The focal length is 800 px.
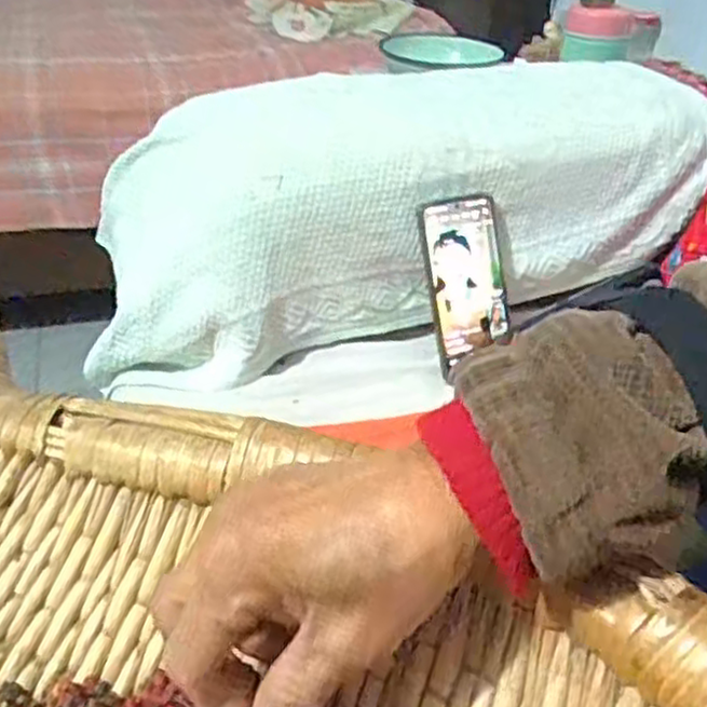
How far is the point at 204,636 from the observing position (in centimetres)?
24.3

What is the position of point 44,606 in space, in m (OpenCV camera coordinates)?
(-0.134, 0.110, 0.347)

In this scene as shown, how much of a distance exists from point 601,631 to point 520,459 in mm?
78

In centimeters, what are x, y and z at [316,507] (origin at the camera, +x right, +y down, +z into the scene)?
(-1.1, 4.7, 24.6)

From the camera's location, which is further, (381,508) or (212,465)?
(212,465)

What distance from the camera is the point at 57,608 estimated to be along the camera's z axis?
347 millimetres

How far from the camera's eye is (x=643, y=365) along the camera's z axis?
0.791 feet

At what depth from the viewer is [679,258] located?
766mm

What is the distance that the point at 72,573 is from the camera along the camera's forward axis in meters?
0.35

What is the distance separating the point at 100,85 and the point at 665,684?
1.33m

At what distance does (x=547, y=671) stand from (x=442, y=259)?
18.55 inches

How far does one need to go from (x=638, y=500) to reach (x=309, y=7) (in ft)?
5.27

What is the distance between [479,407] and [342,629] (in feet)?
0.26

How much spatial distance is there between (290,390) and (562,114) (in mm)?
364

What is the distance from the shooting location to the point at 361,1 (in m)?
1.62

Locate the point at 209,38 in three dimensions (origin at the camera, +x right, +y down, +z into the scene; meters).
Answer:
(-0.317, -0.696, 1.762)

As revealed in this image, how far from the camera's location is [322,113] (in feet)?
2.50

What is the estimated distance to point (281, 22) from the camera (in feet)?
5.54

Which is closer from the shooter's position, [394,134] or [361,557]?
[361,557]

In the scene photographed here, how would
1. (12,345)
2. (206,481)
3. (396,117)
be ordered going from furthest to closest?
(12,345), (396,117), (206,481)

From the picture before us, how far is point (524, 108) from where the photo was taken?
2.501 feet

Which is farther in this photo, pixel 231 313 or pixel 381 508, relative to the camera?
pixel 231 313

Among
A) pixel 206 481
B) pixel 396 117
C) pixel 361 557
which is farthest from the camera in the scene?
pixel 396 117
